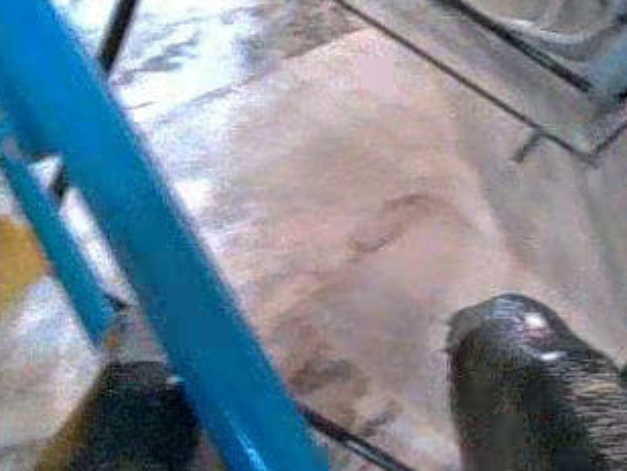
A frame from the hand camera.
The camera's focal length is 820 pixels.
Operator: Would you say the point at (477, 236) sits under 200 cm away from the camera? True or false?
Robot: true
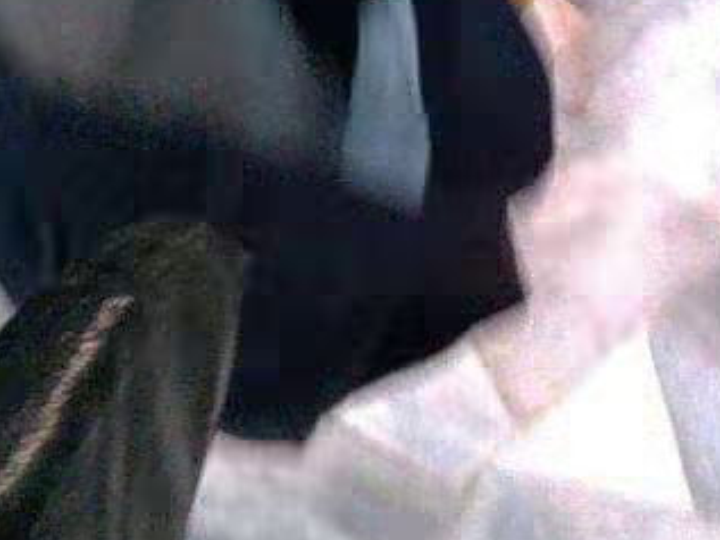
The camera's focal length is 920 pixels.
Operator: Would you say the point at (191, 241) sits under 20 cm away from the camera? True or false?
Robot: true
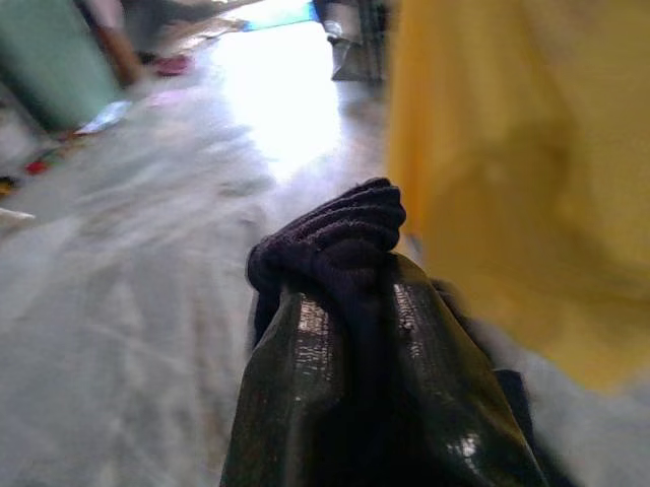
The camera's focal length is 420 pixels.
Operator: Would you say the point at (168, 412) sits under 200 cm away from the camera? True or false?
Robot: true
